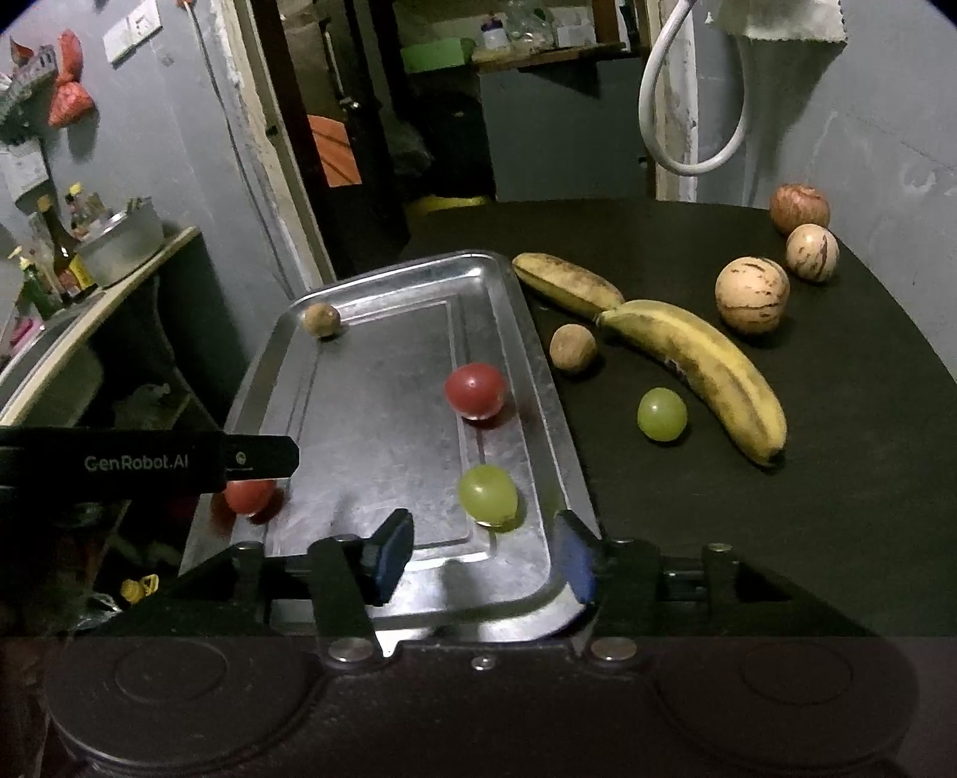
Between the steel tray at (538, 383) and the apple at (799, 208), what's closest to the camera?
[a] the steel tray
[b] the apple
[a] the steel tray

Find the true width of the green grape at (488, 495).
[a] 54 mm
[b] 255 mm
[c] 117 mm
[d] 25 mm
[d] 25 mm

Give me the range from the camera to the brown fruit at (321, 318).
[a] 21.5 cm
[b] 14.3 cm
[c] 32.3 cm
[c] 32.3 cm

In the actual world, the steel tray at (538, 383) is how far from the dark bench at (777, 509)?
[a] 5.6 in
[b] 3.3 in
[a] 5.6 in

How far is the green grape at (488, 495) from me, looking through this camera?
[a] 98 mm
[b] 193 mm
[b] 193 mm

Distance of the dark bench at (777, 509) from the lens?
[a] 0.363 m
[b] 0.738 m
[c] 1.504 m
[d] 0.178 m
[d] 0.178 m

